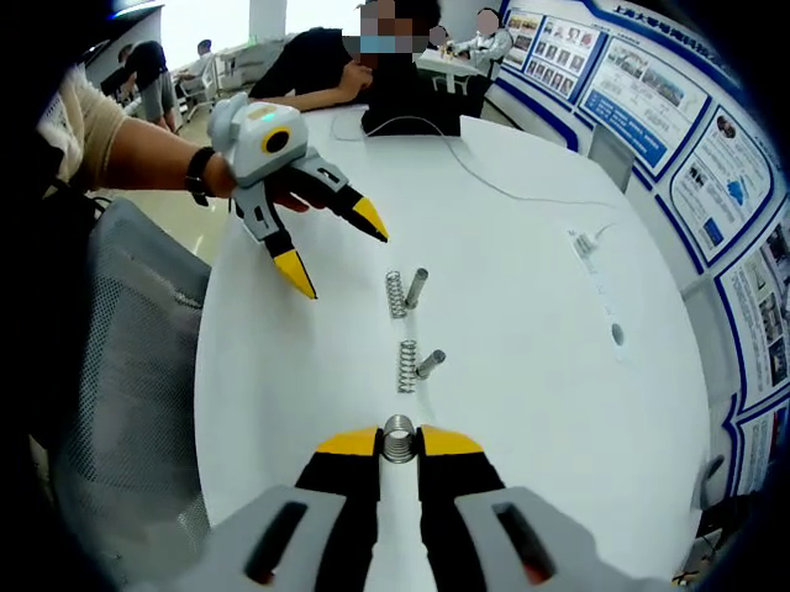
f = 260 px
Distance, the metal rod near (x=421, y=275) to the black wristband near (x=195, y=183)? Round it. around 11in
